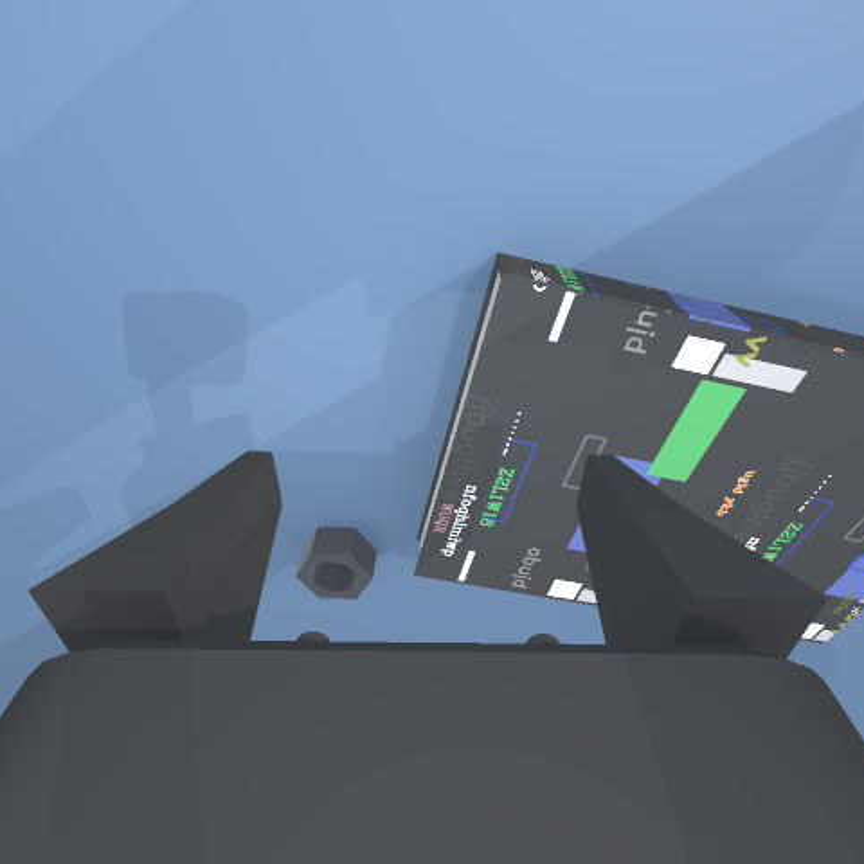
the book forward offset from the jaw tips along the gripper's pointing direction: 4.6 cm
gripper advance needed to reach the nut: 6.4 cm
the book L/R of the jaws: right
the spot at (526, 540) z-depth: 21.5 cm
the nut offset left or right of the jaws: left: 4.6 cm
